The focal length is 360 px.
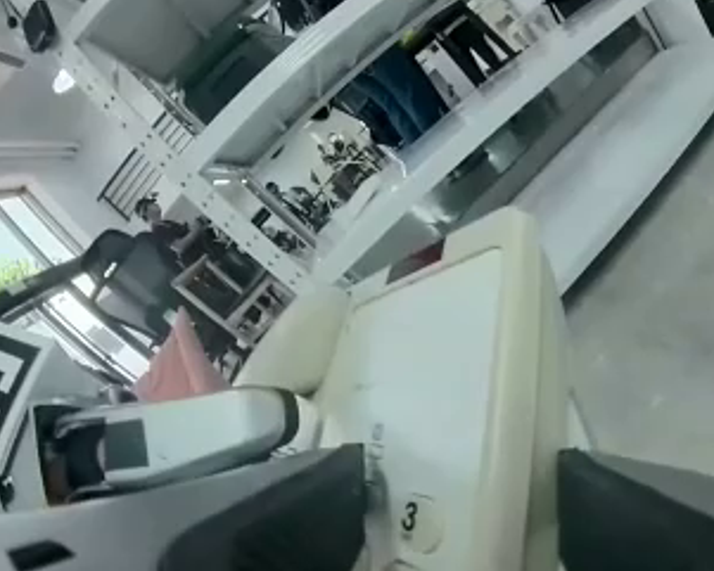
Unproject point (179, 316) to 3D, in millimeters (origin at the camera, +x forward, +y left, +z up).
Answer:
(1259, 628, -107)

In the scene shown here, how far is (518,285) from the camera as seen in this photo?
0.10m

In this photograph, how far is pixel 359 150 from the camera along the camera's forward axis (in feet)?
20.55

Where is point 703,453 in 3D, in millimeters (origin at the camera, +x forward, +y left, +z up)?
(451, -651, -349)

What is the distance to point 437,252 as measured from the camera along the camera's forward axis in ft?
0.45

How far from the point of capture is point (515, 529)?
2.74 inches

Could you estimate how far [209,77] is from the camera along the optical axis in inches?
33.04

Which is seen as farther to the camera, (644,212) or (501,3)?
(501,3)

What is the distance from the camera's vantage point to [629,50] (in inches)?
47.90

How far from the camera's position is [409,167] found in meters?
0.91

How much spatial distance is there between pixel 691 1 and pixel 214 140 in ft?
7.17

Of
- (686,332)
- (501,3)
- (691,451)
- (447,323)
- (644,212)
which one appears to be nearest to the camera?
(447,323)

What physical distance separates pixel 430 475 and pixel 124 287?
2092 mm

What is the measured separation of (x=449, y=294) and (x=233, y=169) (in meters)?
1.11

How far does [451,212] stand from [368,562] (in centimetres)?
153.6

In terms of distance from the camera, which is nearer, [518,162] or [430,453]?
[430,453]

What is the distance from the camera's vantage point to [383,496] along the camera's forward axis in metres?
0.10

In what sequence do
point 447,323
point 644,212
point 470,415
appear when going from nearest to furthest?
point 470,415, point 447,323, point 644,212

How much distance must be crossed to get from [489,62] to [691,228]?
134.21 inches

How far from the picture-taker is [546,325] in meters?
0.09

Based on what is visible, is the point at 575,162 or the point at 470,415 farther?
the point at 575,162

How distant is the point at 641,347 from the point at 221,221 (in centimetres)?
103.5

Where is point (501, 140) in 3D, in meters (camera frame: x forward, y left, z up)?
(1.621, -0.705, 0.743)
